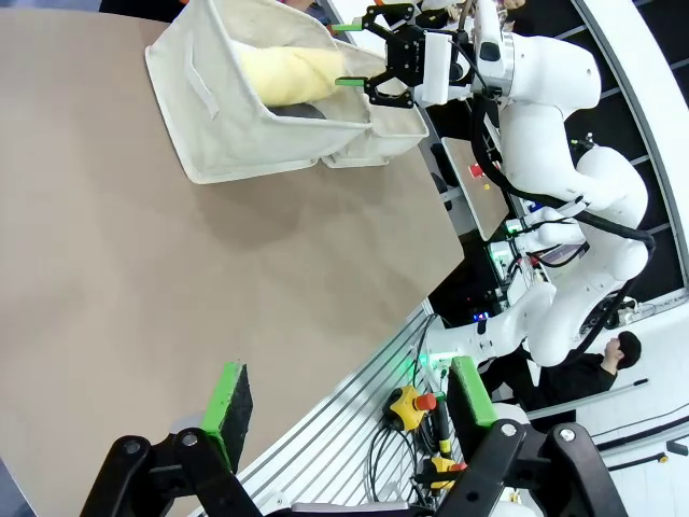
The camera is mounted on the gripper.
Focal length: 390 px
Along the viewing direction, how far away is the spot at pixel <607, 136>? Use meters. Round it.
3.05m
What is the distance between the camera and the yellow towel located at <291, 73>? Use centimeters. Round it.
45cm
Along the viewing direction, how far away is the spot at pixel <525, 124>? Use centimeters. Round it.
44cm
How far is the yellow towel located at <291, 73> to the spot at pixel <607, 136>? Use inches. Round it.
151in
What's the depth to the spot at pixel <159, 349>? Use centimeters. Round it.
34cm
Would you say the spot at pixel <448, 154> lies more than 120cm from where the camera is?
yes
